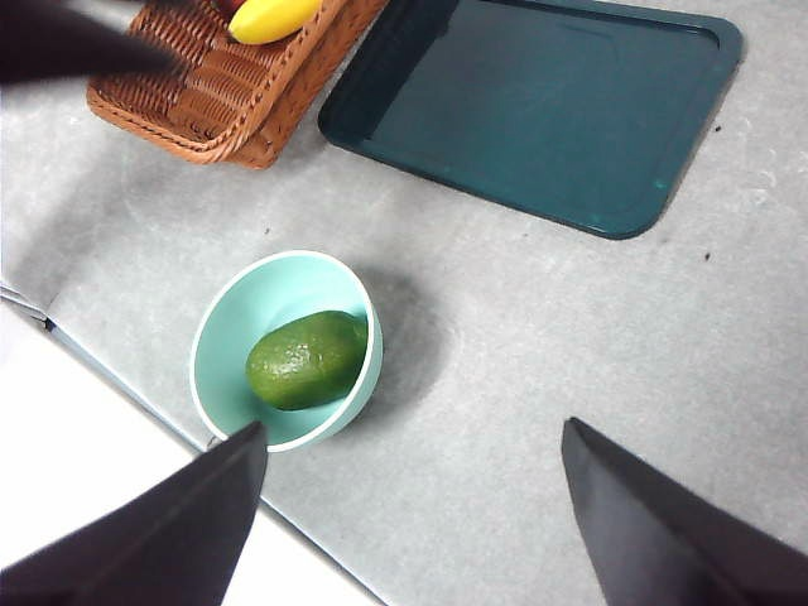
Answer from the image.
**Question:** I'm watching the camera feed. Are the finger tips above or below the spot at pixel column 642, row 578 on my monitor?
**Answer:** above

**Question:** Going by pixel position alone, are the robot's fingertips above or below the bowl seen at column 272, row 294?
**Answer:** below

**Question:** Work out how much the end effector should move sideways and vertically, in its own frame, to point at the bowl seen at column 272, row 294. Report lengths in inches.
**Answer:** left 3.7 in / down 2.3 in

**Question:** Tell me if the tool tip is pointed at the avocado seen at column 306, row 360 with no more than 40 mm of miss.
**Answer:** nope

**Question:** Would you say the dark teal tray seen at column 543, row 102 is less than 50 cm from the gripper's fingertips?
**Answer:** yep

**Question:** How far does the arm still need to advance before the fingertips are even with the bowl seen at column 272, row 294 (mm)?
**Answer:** 246 mm

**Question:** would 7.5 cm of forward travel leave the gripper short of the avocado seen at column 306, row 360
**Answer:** yep

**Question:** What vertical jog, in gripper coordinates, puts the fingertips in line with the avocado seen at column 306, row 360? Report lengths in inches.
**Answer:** down 3.0 in

